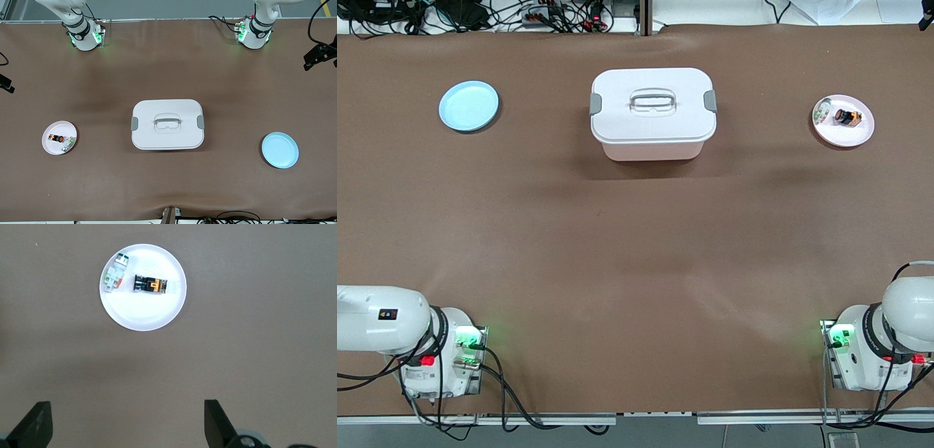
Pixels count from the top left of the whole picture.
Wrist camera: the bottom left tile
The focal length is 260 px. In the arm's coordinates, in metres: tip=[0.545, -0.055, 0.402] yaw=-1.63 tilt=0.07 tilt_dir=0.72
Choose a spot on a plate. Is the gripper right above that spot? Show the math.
Plate: at (141, 317)
Going straight down, the gripper lands at: (146, 325)
Offset right in the image ≈ -0.011 m
Offset up in the image ≈ 0.017 m
Image right, in the arm's axes = (cos(yaw), sin(yaw)) = (cos(-1.63), sin(-1.63)) = (-0.059, -0.998)
Image up, in the arm's axes = (-sin(yaw), cos(yaw)) = (0.998, -0.059)
Move = offset right × image right + offset up × image up = -0.011 × (-0.059, -0.998) + 0.017 × (0.998, -0.059) = (0.018, 0.010) m
New position = tip + move = (0.545, -0.055) + (0.018, 0.010) = (0.563, -0.045) m
Length of the move = √(0.018² + 0.010²) = 0.021 m
Lined up (within 0.02 m)? 0.021 ≥ 0.02, so no
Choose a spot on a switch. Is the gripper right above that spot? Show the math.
Switch: at (150, 285)
Going straight down, the gripper lands at: (146, 325)
Offset right in the image ≈ 0.010 m
Offset up in the image ≈ 0.087 m
Image right, in the arm's axes = (cos(yaw), sin(yaw)) = (cos(-1.63), sin(-1.63)) = (-0.059, -0.998)
Image up, in the arm's axes = (-sin(yaw), cos(yaw)) = (0.998, -0.059)
Move = offset right × image right + offset up × image up = 0.010 × (-0.059, -0.998) + 0.087 × (0.998, -0.059) = (0.086, -0.015) m
New position = tip + move = (0.545, -0.055) + (0.086, -0.015) = (0.631, -0.070) m
Length of the move = √(0.086² + (-0.015)²) = 0.087 m
Lined up (within 0.02 m)? 0.087 ≥ 0.02, so no
